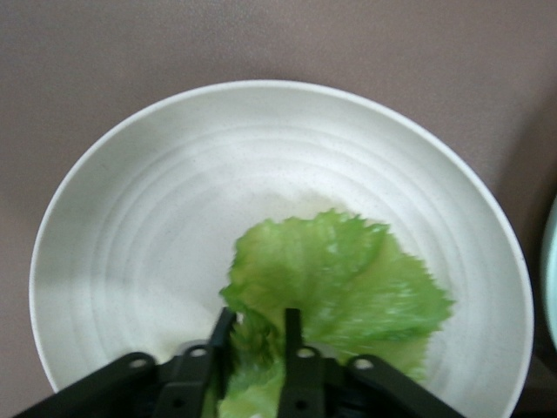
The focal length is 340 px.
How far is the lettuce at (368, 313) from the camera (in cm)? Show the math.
Actual size ≈ 9.0 cm
Opposite edges: (242, 313), (450, 313)
Size in pixels = 450 - 242 = 208 px
Distance = focal length · actual size / size in pixels = 340 · 9.0 / 208 = 14.7 cm
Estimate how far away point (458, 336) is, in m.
0.156
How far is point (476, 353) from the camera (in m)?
0.154
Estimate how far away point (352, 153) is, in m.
0.140
